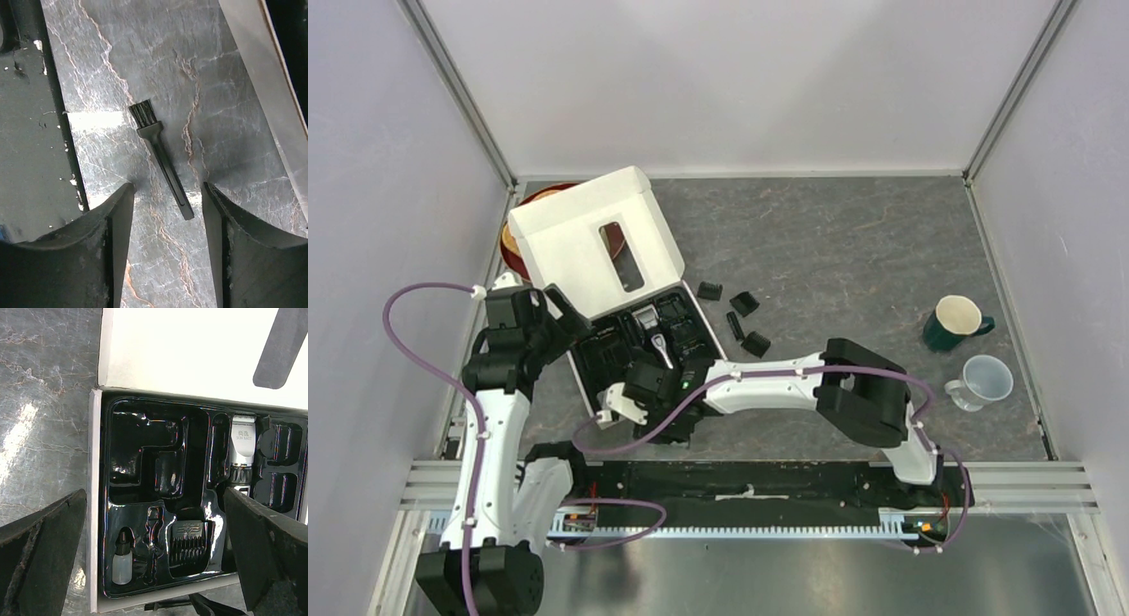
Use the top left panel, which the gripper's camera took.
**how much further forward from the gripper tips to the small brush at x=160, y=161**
Roughly 9 mm ahead of the tips.

